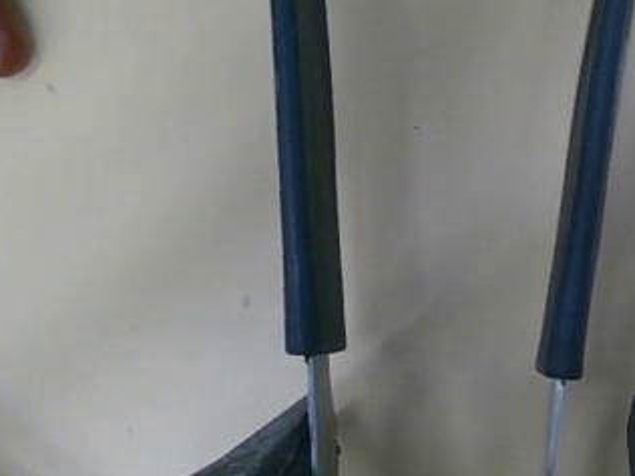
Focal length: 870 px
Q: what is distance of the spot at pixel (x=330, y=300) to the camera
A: 13.1 cm
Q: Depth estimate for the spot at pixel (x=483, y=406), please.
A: 15.1 cm
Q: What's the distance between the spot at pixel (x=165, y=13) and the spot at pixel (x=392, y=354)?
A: 7.4 cm
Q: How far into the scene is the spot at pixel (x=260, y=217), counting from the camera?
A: 16.3 cm
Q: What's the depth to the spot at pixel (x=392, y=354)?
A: 15.6 cm
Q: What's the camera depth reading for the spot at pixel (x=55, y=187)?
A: 17.0 cm
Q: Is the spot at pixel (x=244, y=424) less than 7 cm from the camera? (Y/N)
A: N
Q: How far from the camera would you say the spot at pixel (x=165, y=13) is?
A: 16.9 cm
